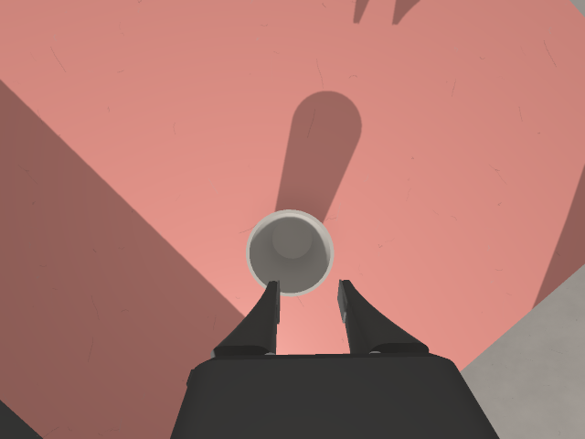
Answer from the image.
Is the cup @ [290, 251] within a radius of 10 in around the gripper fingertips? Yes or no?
Yes
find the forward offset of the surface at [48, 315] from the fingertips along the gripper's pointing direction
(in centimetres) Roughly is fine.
12 cm
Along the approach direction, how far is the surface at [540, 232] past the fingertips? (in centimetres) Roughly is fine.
14 cm
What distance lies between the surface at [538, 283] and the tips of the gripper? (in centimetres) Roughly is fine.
32 cm
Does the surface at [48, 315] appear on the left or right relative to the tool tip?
Left
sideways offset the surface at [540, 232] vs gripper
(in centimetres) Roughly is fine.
Right by 28 cm
